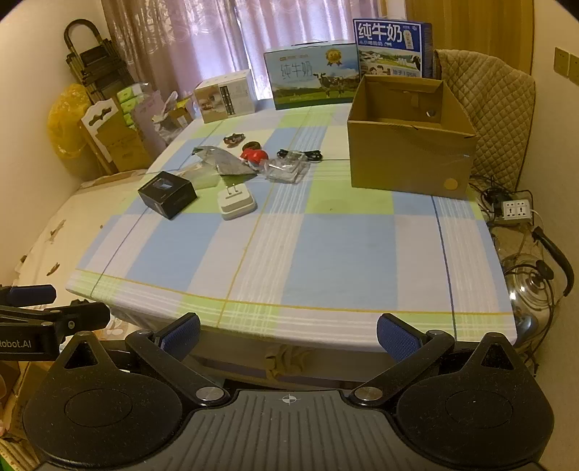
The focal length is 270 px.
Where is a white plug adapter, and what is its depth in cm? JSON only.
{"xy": [236, 202], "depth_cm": 45.5}
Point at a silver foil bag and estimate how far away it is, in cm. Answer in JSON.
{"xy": [226, 163], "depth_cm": 53.4}
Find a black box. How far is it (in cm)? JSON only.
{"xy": [167, 194], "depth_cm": 48.8}
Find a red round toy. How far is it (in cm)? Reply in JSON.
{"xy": [254, 155], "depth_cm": 54.2}
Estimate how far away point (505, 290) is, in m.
0.281
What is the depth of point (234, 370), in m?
0.733
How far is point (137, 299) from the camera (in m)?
0.382
